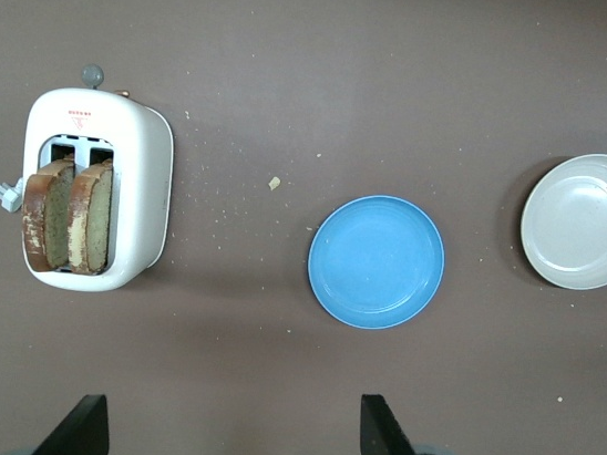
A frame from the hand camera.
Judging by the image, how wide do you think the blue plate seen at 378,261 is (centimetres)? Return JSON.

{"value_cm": 20.0}

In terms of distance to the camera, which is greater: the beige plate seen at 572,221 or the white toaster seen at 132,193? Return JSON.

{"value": "beige plate"}

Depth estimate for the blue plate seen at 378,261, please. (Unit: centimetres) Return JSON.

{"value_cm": 63.8}

